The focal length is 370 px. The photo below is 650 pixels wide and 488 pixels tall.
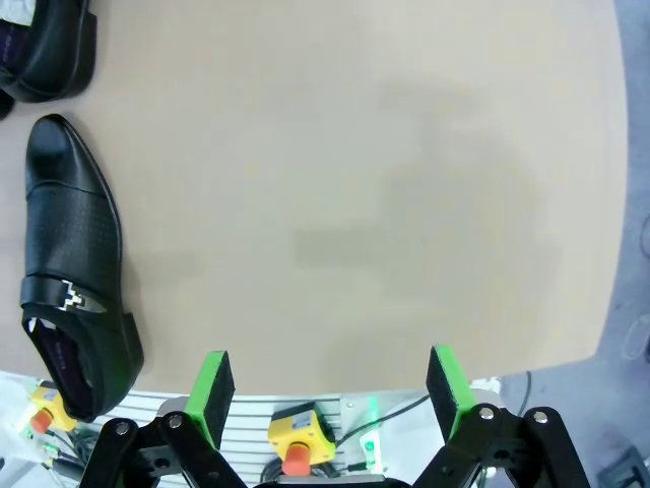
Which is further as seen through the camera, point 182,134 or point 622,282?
point 622,282

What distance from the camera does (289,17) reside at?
241 millimetres

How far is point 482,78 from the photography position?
0.822 feet

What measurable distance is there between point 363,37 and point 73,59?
0.23 meters

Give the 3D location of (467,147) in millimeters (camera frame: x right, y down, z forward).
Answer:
(112, -82, 269)

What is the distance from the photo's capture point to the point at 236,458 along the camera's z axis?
0.57 meters

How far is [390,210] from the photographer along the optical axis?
11.33 inches

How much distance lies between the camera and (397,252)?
299 mm

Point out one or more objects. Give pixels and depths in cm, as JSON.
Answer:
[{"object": "shoe", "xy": [71, 264], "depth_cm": 25.0}]

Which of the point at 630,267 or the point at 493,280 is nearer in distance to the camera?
the point at 493,280

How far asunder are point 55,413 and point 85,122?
555 mm

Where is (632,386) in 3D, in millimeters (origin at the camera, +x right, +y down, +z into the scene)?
(1730, 760, 1453)

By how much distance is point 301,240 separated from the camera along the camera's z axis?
298 mm

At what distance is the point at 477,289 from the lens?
0.31 metres

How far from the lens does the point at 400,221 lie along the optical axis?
29.0 centimetres

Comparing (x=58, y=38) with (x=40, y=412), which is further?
(x=40, y=412)

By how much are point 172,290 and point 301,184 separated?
153mm

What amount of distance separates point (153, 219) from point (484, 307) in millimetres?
305
